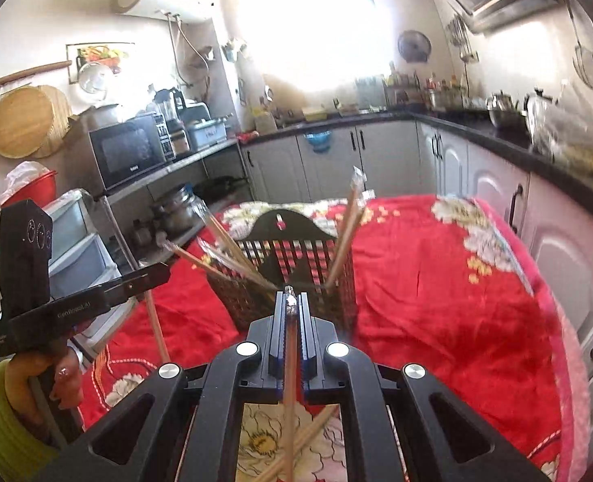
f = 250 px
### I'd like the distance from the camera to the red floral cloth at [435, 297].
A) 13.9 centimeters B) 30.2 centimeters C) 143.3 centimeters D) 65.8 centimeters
B

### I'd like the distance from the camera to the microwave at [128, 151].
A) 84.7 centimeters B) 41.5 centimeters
A

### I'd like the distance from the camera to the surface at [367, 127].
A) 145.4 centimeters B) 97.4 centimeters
A

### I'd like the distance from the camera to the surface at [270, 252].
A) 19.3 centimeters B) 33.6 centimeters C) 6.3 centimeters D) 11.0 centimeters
B

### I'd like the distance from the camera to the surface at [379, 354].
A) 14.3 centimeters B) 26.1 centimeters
B

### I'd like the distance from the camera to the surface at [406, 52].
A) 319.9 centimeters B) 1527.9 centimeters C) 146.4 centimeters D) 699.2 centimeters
C

